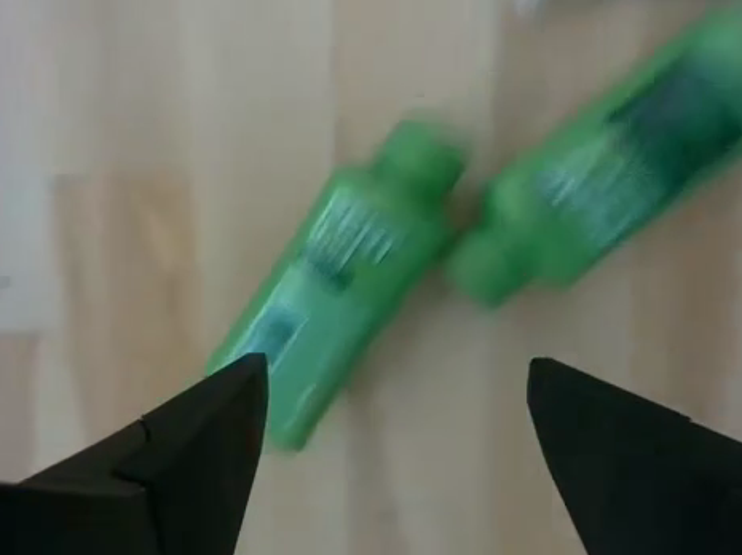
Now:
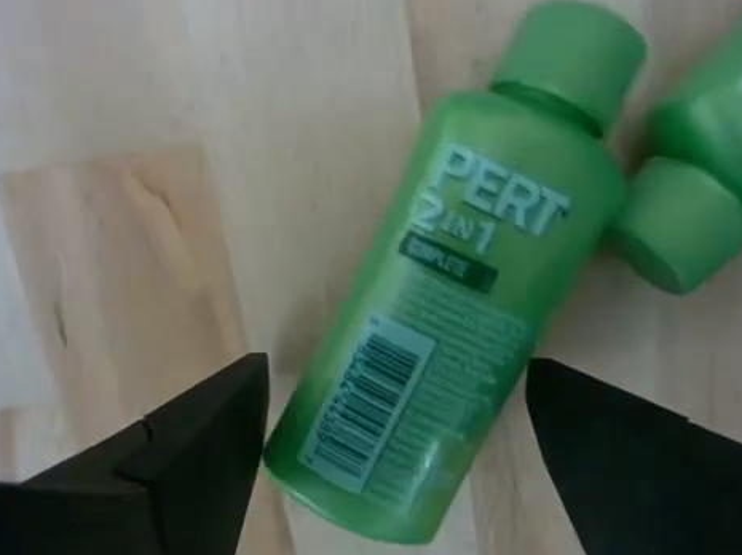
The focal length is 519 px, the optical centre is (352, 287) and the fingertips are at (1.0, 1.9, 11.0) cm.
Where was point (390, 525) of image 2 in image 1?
[277, 432]
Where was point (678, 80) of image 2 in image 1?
[504, 167]
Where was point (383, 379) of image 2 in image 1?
[275, 336]
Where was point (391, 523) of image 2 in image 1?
[278, 431]
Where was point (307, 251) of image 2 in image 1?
[248, 252]
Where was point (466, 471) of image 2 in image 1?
[329, 403]
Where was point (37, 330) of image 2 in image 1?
[61, 281]
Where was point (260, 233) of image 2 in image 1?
[218, 235]
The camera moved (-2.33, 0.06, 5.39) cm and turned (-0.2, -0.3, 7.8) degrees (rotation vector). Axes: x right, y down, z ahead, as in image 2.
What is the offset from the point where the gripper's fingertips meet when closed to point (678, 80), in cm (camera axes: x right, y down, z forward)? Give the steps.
Same point in image 1: (504, 167)
Lens distortion: small
With the camera's turn undone = (504, 167) rotated by (0.2, 0.3, -7.8) degrees = (489, 145)
Parallax in x = 489 - 678 = -189 px
Pixels from centre = 489 - 352 = 137 px
Depth = (focal length * move right - pixels from centre * move ahead) / parallax = (519 * (-2.33) - 137 * 5.39) / (-189) = (-1209.27 - 738.43) / (-189) = -1947.7 / (-189) = 10.3 cm
Right of the camera ~ 6.6 cm
Down from the camera ~ -4.2 cm
Offset = (right, down, depth) - fingertips = (6.6, -4.2, 10.3) - (1.0, 1.9, 11.0) = (5.6, -6.1, -0.7) cm
Between the fingers? no
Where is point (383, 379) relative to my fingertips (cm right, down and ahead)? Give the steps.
Same point in image 1: (275, 336)
Lens distortion: small
With the camera's turn undone = (275, 336) rotated by (0.2, 0.3, -7.8) degrees = (285, 344)
Parallax in x = 285 - 383 = -98 px
Pixels from centre = 285 - 352 = -67 px
Depth = (focal length * move right - pixels from centre * move ahead) / parallax = (519 * (-2.33) - (-67) * 5.39) / (-98) = (-1209.27 - (-361.13)) / (-98) = -848.14 / (-98) = 8.7 cm
Right of the camera = (x - centre x) * depth / focal length = (383 - 352) * 8.7 / 519 = 0.5 cm
Down from the camera = (y - centre y) * depth / focal length = (379 - 287) * 8.7 / 519 = 1.5 cm
Offset = (right, down, depth) - fingertips = (0.5, 1.5, 8.7) - (1.0, 1.9, 11.0) = (-0.5, -0.4, -2.3) cm
Between the fingers? maybe
